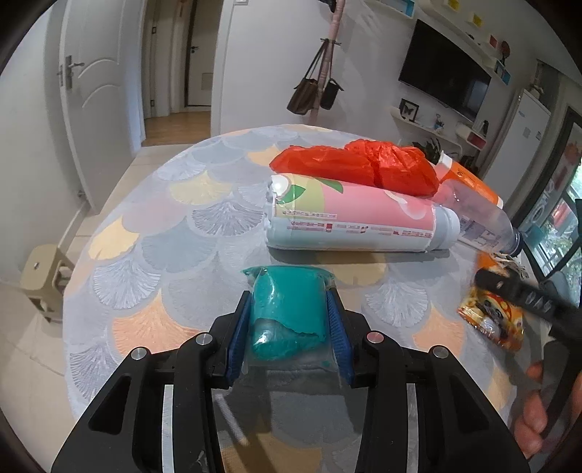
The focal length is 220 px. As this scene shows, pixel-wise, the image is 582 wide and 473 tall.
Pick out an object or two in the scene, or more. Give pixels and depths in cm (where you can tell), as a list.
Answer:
- red plastic bag [357,164]: 15.0 cm
- pink-labelled bottle [357,222]: 13.6 cm
- beige stool [44,277]
- round table [146,255]: 13.8 cm

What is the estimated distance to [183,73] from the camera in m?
2.128

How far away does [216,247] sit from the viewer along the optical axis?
153 millimetres

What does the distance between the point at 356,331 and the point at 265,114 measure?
1.717m

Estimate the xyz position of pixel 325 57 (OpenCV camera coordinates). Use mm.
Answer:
(210, -1113, 1014)

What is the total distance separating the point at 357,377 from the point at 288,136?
0.977ft

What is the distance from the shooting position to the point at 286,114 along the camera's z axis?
148.7 cm

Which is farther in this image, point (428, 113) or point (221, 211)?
point (428, 113)

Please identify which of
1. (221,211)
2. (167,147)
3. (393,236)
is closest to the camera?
(393,236)

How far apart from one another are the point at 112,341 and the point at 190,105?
3440mm

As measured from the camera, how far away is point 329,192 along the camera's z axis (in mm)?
134

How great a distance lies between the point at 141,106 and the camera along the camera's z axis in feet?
4.909

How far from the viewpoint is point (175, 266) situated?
137 millimetres

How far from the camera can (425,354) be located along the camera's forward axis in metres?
0.067

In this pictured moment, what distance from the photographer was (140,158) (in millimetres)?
1527

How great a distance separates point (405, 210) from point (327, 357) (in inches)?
4.35

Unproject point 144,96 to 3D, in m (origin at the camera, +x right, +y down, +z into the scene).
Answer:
(-1.855, -1.826, 1.949)
